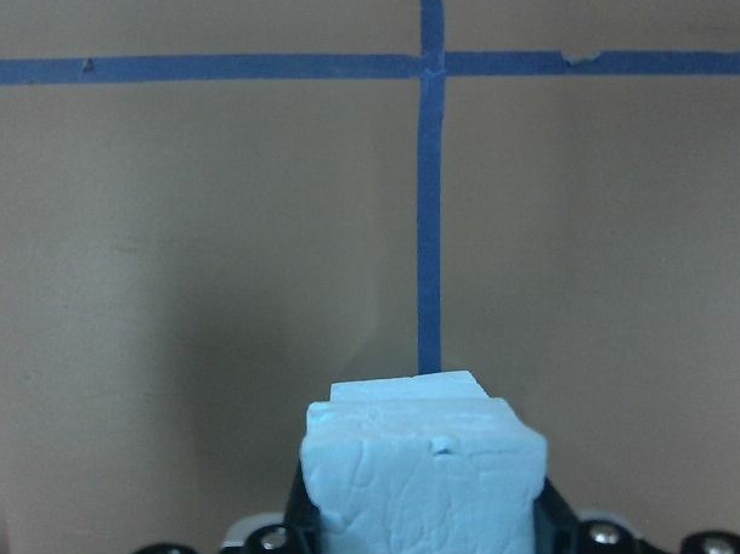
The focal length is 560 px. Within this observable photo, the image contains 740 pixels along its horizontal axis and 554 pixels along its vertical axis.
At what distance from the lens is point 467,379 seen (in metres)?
0.24

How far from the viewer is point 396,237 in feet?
0.79

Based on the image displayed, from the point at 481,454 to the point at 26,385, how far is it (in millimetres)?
207

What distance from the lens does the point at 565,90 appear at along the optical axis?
0.23m

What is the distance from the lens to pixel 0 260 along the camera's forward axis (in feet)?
0.77

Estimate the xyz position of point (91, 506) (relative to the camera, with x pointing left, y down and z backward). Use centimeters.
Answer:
(12.4, 10.2, -25.0)

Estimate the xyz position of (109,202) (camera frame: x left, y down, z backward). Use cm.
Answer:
(10.8, -3.1, -23.4)

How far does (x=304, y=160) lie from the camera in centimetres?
23.4

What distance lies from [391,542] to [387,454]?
20 millimetres

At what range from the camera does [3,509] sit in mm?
249

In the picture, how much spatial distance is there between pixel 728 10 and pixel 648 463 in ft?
0.66

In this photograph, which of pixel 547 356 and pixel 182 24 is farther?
pixel 547 356

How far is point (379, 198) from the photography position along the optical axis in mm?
238

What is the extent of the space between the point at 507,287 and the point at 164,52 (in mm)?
172

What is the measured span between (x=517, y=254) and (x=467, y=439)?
13.1 centimetres

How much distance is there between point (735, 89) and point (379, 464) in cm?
22.5

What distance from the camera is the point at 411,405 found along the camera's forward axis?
6.08 inches

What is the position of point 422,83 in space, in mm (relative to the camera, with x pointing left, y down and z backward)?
(-22, -80, -232)

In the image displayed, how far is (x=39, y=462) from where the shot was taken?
0.25 m
